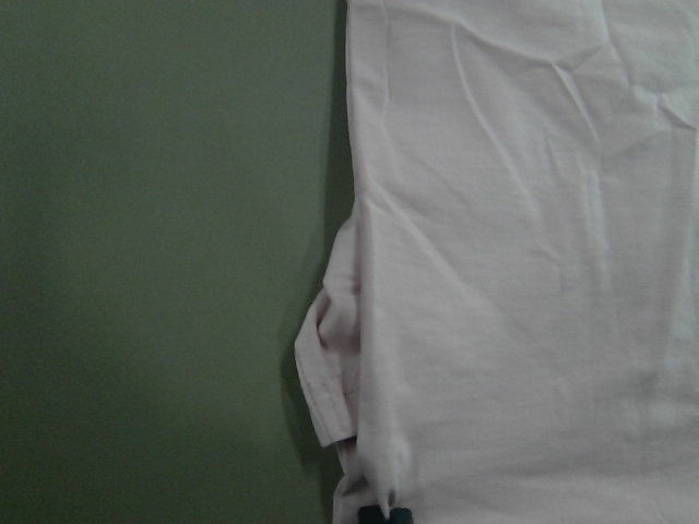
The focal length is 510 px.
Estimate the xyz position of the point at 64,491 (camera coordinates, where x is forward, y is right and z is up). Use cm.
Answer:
(15.2, -8.5, -6.8)

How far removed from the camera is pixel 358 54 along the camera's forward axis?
7.61 inches

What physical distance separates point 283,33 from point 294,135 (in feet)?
0.137

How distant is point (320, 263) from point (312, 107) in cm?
5.9

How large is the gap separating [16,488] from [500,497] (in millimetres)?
150

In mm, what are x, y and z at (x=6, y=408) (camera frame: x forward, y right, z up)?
(154, -105, -44)

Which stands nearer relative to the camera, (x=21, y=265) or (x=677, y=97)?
(x=21, y=265)

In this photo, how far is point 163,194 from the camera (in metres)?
0.173

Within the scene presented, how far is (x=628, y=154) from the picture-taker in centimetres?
19.8

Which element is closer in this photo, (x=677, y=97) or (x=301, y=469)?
(x=301, y=469)

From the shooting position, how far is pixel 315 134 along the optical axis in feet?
0.607

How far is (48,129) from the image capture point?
0.173 m

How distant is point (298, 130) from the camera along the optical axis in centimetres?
18.5

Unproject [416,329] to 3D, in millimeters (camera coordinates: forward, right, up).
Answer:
(174, 23, -22)

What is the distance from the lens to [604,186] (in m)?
0.195

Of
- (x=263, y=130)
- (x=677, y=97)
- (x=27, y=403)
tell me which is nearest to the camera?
(x=27, y=403)

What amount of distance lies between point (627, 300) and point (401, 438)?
0.098m

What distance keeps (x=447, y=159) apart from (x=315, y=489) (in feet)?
0.404

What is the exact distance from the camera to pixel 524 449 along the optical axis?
0.558ft

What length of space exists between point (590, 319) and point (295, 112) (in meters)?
0.131

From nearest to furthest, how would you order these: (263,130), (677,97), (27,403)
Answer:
(27,403) → (263,130) → (677,97)

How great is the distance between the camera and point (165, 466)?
0.157m

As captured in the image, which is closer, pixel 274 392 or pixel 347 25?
pixel 274 392
